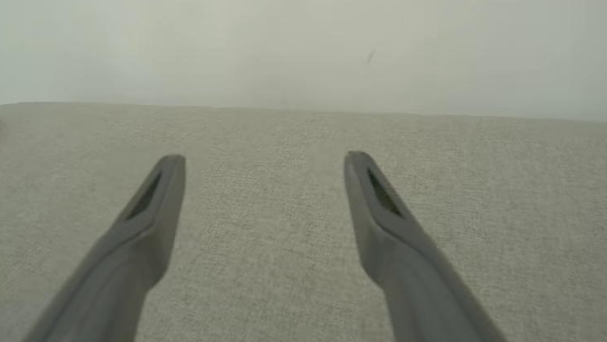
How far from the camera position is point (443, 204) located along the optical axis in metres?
0.251

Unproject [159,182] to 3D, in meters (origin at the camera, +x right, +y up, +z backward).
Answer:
(-0.035, -0.003, -0.095)

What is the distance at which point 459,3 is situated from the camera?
0.433 m

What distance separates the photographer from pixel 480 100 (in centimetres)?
48.5

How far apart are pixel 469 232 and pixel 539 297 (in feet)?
0.155

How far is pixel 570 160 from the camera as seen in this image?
278mm

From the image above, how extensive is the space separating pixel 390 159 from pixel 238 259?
13.6cm

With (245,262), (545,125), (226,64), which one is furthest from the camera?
(226,64)

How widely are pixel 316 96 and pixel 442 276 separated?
1.586 ft

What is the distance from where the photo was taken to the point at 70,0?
0.569m

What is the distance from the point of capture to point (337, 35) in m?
0.489

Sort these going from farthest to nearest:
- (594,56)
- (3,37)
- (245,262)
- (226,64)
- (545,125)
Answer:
1. (3,37)
2. (226,64)
3. (594,56)
4. (545,125)
5. (245,262)

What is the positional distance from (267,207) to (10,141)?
323 mm

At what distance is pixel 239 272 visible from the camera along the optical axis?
0.222 metres

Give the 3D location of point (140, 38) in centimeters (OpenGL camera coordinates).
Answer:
(-24.2, 19.6, -57.2)

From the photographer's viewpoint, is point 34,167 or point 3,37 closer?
point 34,167

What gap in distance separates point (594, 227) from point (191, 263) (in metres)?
0.225

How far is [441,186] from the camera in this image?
10.51 inches

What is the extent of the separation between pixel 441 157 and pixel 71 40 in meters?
0.599

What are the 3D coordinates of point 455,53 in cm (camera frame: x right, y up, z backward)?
(17.3, 13.5, -46.2)

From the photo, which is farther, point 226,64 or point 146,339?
point 226,64

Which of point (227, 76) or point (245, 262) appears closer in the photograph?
point (245, 262)

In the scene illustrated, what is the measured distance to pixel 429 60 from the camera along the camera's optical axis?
475 mm
